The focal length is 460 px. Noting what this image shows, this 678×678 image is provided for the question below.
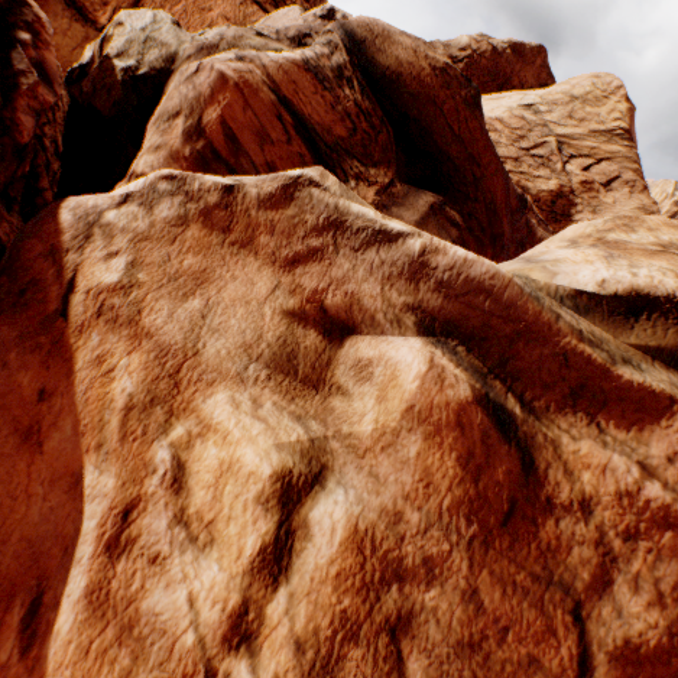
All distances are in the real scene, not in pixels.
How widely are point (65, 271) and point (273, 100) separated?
5841 millimetres

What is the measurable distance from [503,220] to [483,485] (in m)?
9.40

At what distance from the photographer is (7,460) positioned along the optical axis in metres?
4.64

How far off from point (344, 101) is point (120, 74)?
6.40 m

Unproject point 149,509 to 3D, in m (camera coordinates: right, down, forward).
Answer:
(-1.66, 1.47, 4.25)

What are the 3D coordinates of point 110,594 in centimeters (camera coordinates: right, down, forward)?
(-188, 209, 407)

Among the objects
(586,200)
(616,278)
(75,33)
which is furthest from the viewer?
(586,200)

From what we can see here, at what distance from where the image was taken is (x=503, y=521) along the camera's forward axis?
12.2ft

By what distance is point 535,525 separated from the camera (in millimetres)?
3697

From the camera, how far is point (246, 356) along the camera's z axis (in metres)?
4.94

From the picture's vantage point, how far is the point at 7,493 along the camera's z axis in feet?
15.0

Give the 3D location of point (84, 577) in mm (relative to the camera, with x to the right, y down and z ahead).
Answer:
(-2152, 1999, 4168)

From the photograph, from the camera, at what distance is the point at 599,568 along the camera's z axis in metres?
3.60

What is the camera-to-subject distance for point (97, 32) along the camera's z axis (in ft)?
88.7

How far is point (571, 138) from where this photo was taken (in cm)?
3681

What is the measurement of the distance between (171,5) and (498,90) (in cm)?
4367

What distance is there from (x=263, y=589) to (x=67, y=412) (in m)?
2.63

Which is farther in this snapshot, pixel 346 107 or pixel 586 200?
pixel 586 200

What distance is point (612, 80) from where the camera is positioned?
129 ft

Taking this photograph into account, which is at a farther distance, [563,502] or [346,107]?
[346,107]

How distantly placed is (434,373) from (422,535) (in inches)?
49.9

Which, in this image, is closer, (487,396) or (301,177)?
(487,396)

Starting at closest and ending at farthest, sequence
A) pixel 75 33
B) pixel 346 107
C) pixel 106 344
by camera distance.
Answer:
pixel 106 344
pixel 346 107
pixel 75 33
